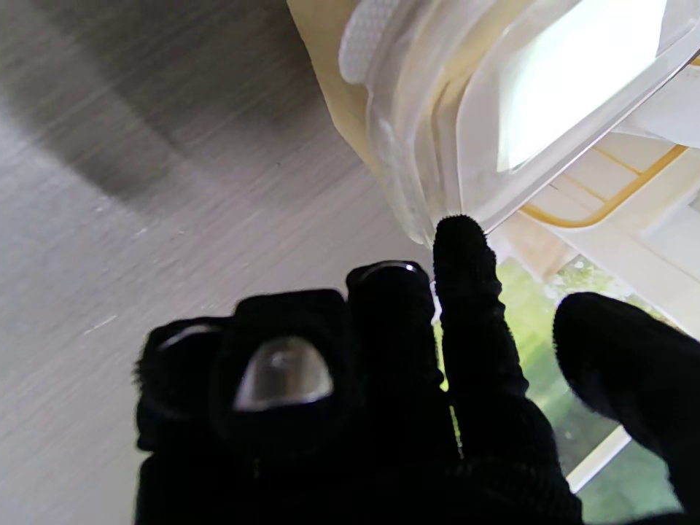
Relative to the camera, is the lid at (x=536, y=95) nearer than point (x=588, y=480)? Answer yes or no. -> Yes.
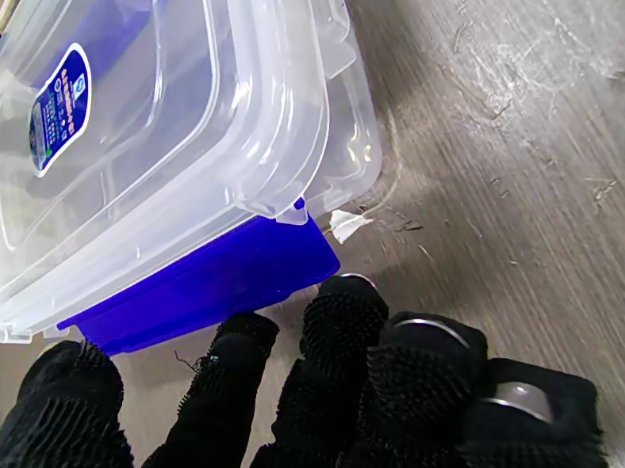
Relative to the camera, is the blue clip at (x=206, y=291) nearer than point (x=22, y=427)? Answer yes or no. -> No.
